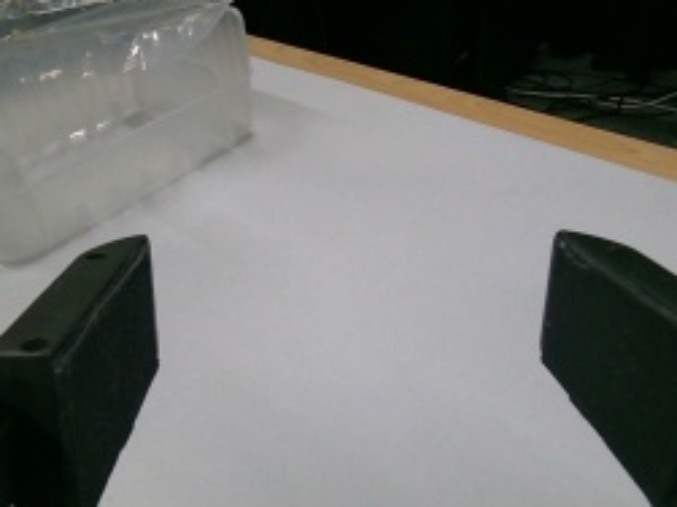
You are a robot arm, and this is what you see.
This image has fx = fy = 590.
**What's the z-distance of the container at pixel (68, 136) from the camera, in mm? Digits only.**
460

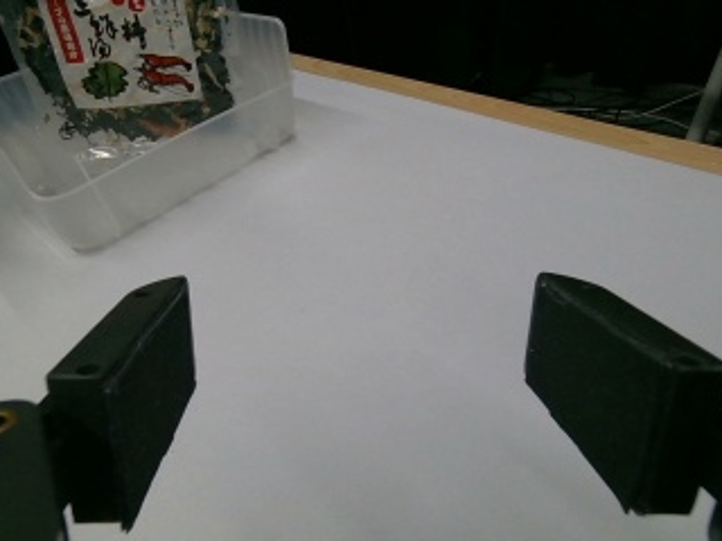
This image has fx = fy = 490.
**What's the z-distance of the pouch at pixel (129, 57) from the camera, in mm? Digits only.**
349

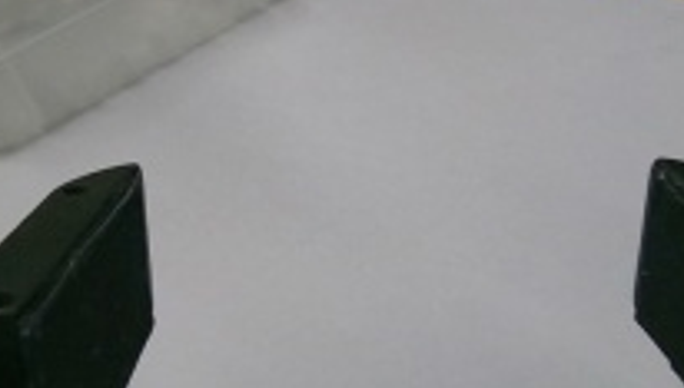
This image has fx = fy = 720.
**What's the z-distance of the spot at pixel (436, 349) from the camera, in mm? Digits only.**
240

